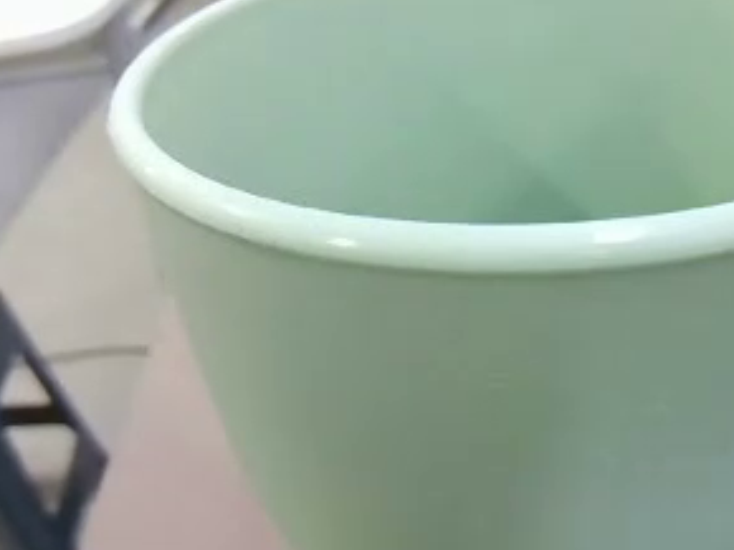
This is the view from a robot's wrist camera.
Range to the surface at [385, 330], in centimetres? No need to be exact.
6

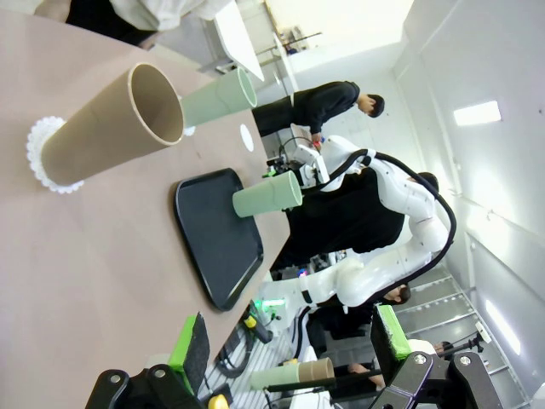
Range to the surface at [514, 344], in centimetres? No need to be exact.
253

